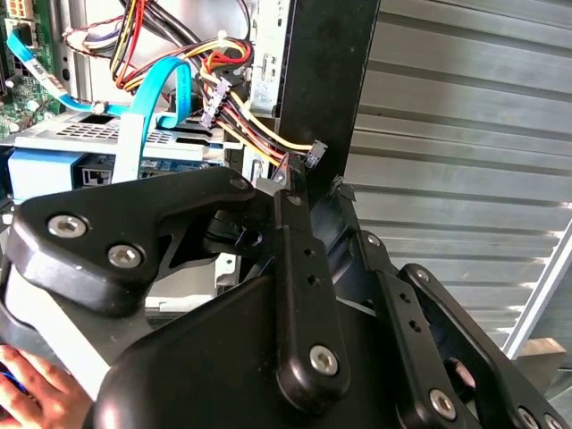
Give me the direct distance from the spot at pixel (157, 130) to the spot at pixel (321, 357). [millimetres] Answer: 194
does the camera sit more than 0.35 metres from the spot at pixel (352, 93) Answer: no
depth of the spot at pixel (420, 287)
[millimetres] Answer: 114
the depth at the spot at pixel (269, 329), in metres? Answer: 0.074
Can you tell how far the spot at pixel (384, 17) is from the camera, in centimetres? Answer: 31.5
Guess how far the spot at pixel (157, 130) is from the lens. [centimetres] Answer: 22.1
